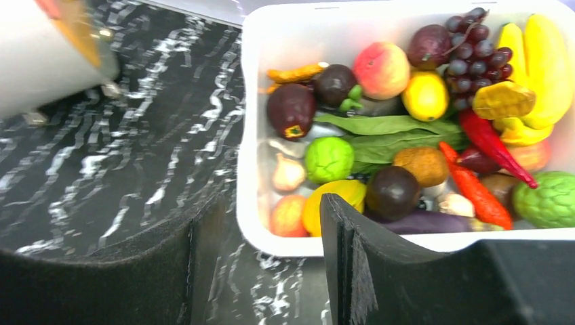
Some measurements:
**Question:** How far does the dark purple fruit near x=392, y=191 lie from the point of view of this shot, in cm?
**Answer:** Along the camera's viewing axis, the dark purple fruit near x=392, y=191 is 33.3cm out.

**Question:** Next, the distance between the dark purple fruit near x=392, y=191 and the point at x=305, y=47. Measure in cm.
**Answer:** The distance from the dark purple fruit near x=392, y=191 to the point at x=305, y=47 is 23.4cm.

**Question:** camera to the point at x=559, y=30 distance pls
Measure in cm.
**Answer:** The point at x=559, y=30 lies at roughly 36.8cm from the camera.

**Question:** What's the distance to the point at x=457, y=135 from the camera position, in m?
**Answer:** The range from the camera to the point at x=457, y=135 is 0.415m.

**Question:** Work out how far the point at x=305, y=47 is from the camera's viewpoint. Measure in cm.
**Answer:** The distance between the lens and the point at x=305, y=47 is 41.7cm.

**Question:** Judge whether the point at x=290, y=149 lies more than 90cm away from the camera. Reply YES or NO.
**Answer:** NO

